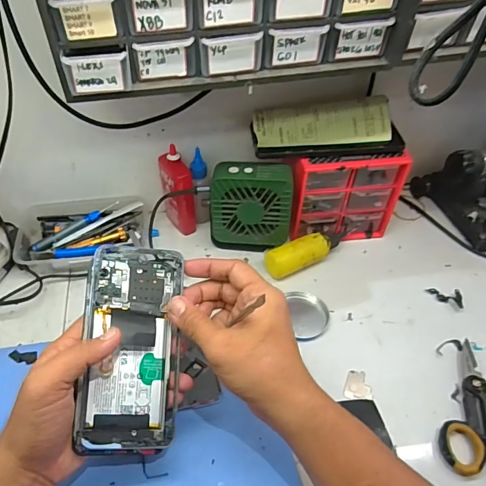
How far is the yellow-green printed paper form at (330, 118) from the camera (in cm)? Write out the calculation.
Opposite edges: (252, 129), (391, 119)
Real size parallel to the image plane ≈ 16.4 cm
Size in the image = √((391 - 252)² + (129 - 119)²) = 139 px
Focal length ≈ 420 px
Depth = focal length · real size / size in the image = 420 · 16.4 / 139 = 49.6 cm
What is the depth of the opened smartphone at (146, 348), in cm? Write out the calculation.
Opposite edges: (138, 248), (122, 453)
Real size parallel to the image plane ≈ 17.1 cm
Size in the image = √((138 - 122)² + (453 - 248)²) = 206 px
Depth = focal length · real size / size in the image = 420 · 17.1 / 206 = 34.9 cm
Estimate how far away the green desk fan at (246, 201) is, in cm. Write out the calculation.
Opposite edges: (251, 161), (251, 251)
Real size parallel to the image plane ≈ 11.3 cm
Size in the image = 251 - 161 = 90 px
Depth = focal length · real size / size in the image = 420 · 11.3 / 90 = 52.7 cm
